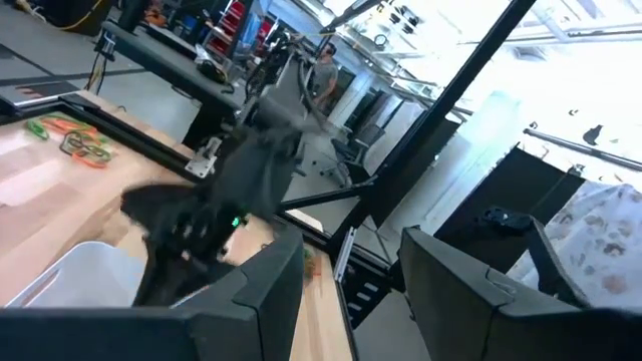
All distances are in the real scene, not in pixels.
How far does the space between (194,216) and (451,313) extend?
261mm

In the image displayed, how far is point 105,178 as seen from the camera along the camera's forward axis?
0.605 metres

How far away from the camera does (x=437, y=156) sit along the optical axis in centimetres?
456.1

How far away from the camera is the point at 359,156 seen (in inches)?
201.87

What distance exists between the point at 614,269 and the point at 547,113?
116.33 inches

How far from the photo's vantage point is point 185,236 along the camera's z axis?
28.7cm

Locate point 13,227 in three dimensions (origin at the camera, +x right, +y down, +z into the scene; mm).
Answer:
(-402, 56, 417)

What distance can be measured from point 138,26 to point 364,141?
4.260 metres

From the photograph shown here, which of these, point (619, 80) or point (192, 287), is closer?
point (192, 287)

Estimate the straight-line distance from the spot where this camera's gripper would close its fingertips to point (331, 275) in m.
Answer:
0.742

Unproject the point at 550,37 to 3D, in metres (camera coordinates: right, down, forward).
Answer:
(2.589, -1.672, 3.677)

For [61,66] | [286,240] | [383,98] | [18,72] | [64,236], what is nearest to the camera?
[286,240]

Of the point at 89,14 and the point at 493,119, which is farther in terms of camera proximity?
the point at 493,119

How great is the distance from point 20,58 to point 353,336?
3.315 metres

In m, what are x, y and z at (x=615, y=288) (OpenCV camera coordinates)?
(1.503, 0.539, 1.659)

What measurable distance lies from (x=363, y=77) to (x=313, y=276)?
4.983m

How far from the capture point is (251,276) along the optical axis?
0.071 metres

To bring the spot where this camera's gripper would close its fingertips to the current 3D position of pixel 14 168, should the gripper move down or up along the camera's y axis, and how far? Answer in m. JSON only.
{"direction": "up", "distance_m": 0.042}

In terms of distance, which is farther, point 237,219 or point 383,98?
point 383,98

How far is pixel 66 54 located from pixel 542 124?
527.5 centimetres

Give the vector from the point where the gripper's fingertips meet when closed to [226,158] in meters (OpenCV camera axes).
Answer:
(-0.097, -0.041, 0.180)

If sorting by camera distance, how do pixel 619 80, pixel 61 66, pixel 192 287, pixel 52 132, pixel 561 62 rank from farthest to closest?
pixel 561 62 → pixel 619 80 → pixel 61 66 → pixel 52 132 → pixel 192 287

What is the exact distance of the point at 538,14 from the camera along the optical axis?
3403mm

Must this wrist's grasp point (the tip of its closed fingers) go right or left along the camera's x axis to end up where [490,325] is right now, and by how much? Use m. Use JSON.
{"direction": "right", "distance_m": 0.020}

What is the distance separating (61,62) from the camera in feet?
9.250

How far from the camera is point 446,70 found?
192.73 inches

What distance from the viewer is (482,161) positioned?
164.09 inches
